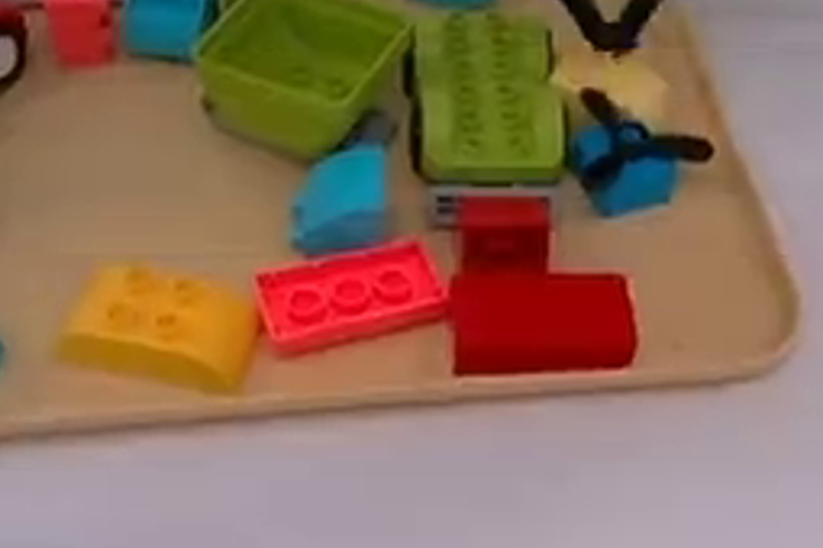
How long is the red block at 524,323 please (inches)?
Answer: 2.5 inches
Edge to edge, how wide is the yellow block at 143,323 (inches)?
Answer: 1.4 inches
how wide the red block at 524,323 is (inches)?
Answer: 1.4 inches
